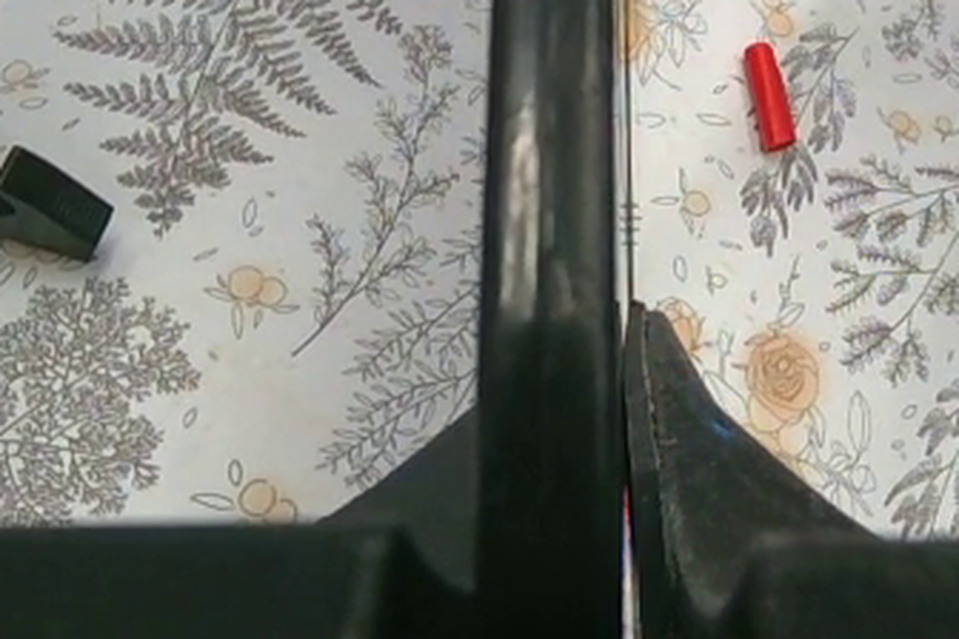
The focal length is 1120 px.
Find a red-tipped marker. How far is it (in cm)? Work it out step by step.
Location: (760, 58)
Edges: (757, 43), (781, 149)
Apparent span = √((781 - 757)² + (149 - 43)²) = 109 px
True span ≈ 4.1 cm
Distance from the camera = focal length · true span / apparent span = 1120 · 4.1 / 109 = 42.1 cm
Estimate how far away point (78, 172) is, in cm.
31.6
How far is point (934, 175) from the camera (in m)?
0.43
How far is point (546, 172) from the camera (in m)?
0.07
